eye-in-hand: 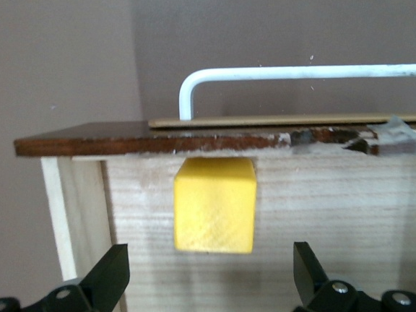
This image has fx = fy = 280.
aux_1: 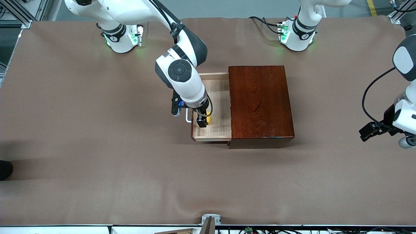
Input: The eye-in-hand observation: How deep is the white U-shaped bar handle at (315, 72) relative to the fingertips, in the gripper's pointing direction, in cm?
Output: Approx. 0.9 centimeters.
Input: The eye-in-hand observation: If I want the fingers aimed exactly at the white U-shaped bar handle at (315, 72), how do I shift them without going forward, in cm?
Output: Right: 6.1 centimeters; up: 10.2 centimeters.
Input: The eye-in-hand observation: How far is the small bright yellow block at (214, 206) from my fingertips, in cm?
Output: Approx. 2.5 centimeters.
